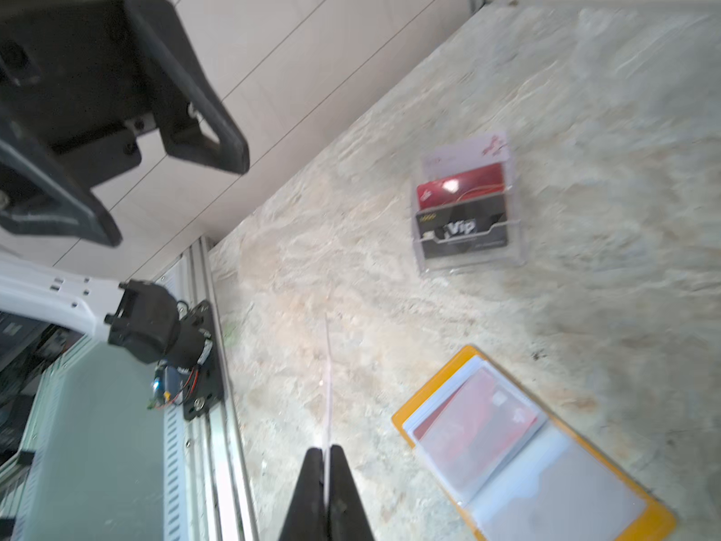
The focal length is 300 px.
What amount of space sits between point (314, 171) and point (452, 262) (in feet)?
1.176

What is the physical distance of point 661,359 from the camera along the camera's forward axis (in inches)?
10.17

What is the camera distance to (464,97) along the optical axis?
0.524 m

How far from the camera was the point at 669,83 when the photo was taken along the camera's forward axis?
386 mm

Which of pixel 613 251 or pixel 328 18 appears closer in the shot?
pixel 613 251

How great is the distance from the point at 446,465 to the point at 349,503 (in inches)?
9.19

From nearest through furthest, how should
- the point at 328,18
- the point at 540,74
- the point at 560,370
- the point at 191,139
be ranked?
the point at 191,139 → the point at 560,370 → the point at 540,74 → the point at 328,18

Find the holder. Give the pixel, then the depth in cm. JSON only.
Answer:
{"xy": [429, 381], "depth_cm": 30.7}

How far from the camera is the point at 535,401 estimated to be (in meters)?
0.273

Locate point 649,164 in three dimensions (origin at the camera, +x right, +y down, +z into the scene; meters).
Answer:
(0.274, -0.094, 0.345)

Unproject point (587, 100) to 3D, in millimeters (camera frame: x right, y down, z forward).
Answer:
(264, -187, 420)

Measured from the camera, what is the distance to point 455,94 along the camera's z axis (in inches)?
21.16

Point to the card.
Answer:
[328,398]

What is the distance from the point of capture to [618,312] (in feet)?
0.937

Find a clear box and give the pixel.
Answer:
(467, 211)

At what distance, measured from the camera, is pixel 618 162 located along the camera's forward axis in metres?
0.359

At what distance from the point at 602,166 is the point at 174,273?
735 mm

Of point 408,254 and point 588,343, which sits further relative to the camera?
point 408,254

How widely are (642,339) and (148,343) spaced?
20.10 inches

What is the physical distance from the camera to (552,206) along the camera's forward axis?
361mm
